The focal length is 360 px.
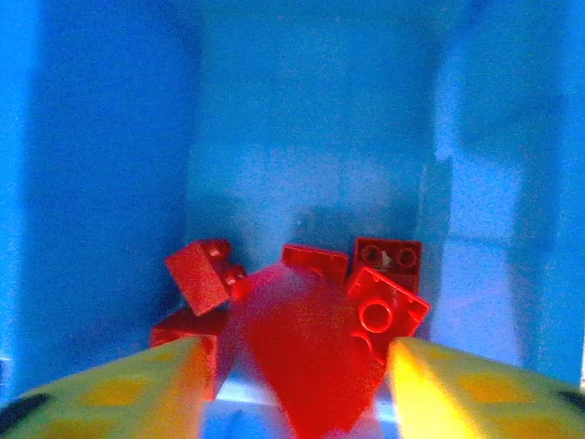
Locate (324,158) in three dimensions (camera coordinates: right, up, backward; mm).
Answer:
(17, 34, -191)

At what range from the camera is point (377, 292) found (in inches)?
6.14

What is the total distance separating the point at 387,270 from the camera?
17.2 cm

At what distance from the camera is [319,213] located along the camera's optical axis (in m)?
0.191

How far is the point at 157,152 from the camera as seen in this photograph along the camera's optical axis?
0.161 meters

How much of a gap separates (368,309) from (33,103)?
0.138 meters

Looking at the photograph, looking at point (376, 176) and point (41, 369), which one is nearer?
point (41, 369)

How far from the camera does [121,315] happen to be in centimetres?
14.5

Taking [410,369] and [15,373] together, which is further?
[15,373]

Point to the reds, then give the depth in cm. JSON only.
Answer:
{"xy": [206, 274], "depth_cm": 16.9}

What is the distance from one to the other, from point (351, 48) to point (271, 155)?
6.9cm

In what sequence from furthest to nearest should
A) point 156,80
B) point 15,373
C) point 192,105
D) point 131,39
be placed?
1. point 192,105
2. point 156,80
3. point 131,39
4. point 15,373

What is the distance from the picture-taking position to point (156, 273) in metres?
0.171

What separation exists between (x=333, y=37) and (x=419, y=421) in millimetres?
177

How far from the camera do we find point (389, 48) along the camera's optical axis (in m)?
0.183

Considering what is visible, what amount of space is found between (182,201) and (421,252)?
12.5 centimetres

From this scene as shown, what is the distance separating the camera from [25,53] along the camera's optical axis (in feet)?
0.305

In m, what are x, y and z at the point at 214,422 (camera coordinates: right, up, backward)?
(-0.039, -0.099, -0.176)
